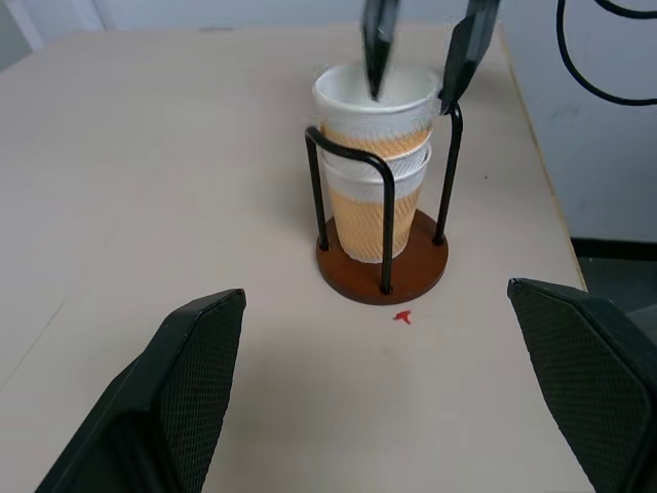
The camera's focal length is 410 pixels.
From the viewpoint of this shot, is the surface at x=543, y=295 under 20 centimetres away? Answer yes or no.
yes

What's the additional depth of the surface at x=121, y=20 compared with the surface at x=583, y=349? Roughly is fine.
about 73 centimetres

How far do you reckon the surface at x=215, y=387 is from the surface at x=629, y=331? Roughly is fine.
about 8 centimetres

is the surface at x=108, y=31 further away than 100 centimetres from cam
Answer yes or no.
no

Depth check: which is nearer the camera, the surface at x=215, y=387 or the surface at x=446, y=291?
the surface at x=215, y=387

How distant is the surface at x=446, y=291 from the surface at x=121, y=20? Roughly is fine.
about 87 centimetres

